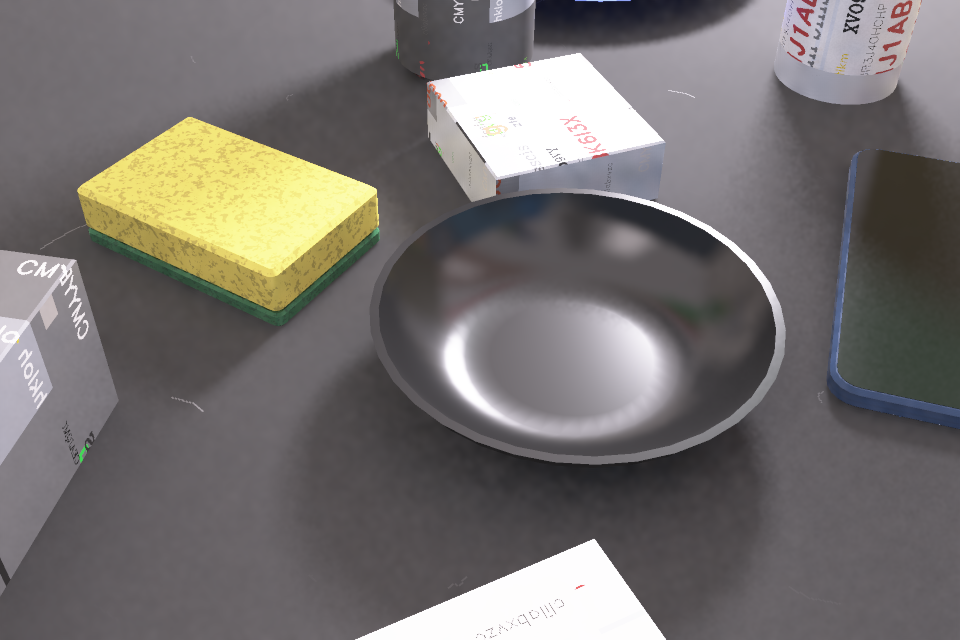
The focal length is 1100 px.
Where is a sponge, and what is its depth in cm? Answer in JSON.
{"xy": [232, 218], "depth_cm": 39.1}
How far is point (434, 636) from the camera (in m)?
0.201
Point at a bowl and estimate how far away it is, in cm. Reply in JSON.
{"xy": [577, 327], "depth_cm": 38.1}
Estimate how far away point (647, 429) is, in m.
0.343
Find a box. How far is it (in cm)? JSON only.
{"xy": [542, 131], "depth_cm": 43.0}
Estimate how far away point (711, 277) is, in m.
0.382
